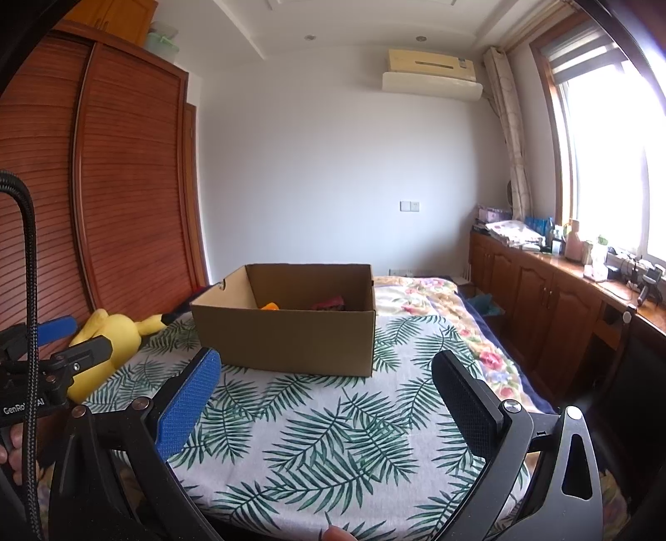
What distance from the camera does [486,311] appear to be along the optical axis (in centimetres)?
156.8

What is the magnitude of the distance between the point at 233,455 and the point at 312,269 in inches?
16.45

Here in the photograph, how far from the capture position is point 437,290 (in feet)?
4.289

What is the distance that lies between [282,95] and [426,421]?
2.418 meters

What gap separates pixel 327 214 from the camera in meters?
2.144

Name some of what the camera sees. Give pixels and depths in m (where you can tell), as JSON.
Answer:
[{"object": "flowered bed", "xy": [437, 300], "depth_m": 1.209}, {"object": "orange snack packet", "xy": [269, 307]}, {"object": "yellow plush toy", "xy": [110, 337]}, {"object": "palm-leaf cloth", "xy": [333, 437], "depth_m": 0.276}, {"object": "open cardboard box", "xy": [287, 337], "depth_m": 0.376}]

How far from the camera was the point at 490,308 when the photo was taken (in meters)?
1.567

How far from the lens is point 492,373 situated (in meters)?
0.677

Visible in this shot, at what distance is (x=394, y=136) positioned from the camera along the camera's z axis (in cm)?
186.9

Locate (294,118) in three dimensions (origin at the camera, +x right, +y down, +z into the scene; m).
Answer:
(-0.273, -1.349, 1.900)

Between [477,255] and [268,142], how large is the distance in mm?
2044

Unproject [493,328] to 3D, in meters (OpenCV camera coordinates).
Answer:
(1.181, 0.368, 1.499)

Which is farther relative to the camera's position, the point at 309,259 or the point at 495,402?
the point at 309,259

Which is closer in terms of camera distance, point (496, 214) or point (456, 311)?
point (456, 311)

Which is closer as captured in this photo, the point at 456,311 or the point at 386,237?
the point at 456,311

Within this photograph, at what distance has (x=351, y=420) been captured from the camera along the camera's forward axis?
11.88 inches

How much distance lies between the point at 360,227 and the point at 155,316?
5.754 feet

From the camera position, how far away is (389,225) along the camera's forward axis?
211.8cm
